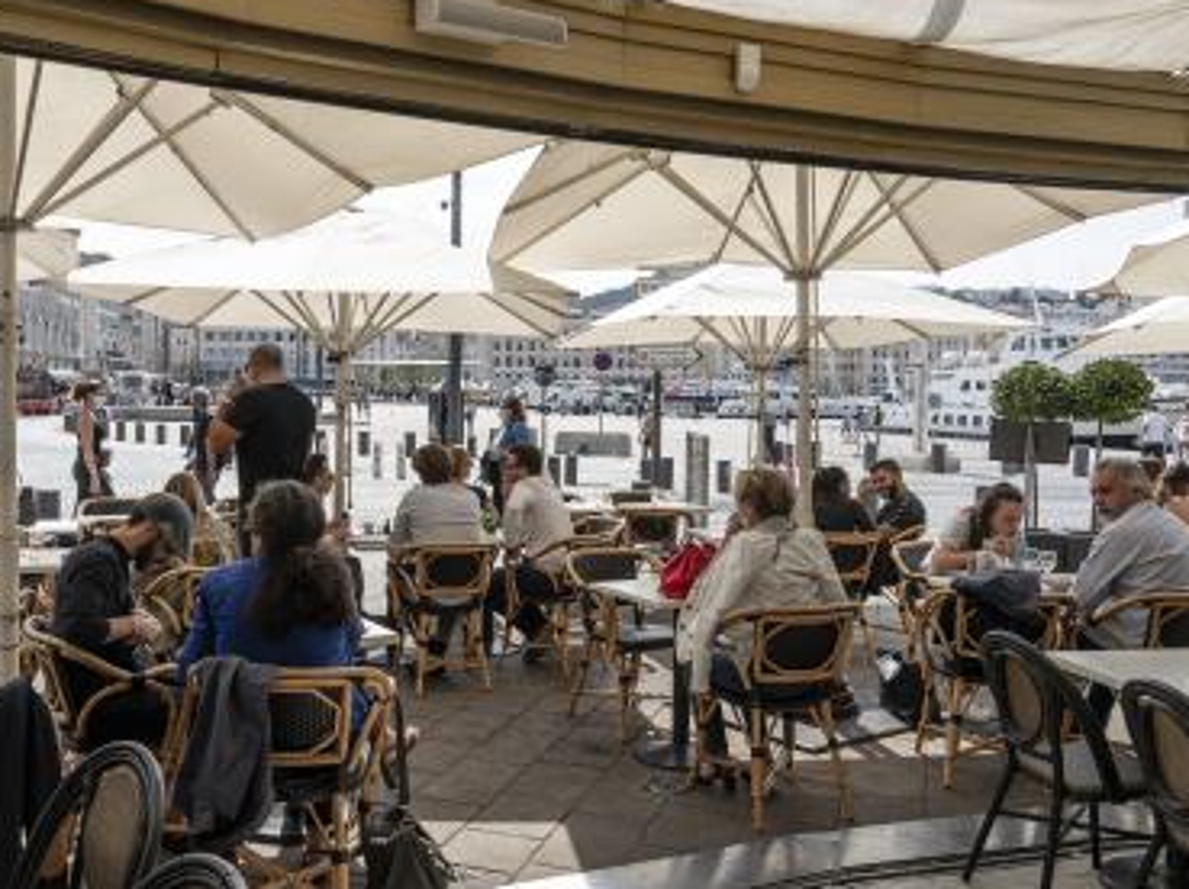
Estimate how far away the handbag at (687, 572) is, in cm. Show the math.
Edge pixels: (703, 538), (663, 597)
Real size ≈ 28.6 cm
Apparent size = √((703 − 663)² + (597 − 538)²) = 71 px
Focal length ≈ 1360 px
Depth = focal length × real size ÷ apparent size = 1360 × 28.6 ÷ 71 = 547.8 cm
